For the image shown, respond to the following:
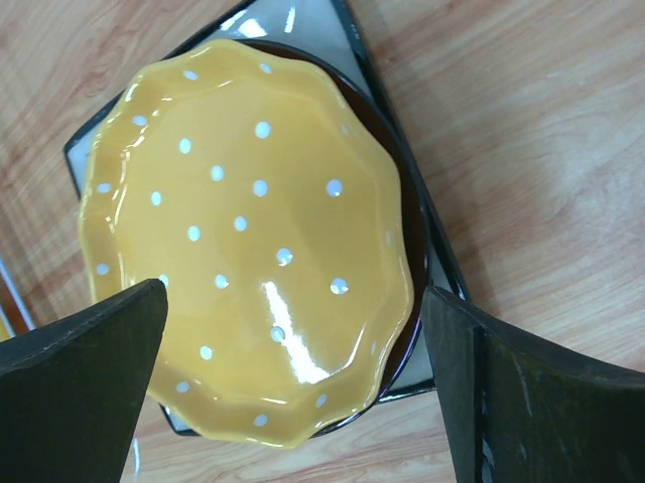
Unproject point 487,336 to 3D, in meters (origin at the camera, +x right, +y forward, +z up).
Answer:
(0.036, 0.096, -0.021)

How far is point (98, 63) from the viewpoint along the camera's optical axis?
0.28 m

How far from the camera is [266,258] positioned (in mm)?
211

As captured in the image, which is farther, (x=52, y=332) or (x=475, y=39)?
(x=475, y=39)

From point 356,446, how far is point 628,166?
19.9 centimetres

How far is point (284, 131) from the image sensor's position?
0.642 feet

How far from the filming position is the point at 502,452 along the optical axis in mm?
88

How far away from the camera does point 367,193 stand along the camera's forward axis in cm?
18.2

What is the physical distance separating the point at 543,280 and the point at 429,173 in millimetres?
72

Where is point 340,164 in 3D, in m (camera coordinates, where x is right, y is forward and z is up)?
(0.008, 0.186, 0.033)

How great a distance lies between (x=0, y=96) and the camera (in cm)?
32.9

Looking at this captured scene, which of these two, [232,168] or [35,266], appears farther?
[35,266]

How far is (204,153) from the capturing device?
0.715 feet

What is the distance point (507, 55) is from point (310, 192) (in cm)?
10.5

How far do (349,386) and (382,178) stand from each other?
0.09m

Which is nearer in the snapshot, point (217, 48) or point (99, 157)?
point (217, 48)

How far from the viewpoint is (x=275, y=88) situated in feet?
0.63
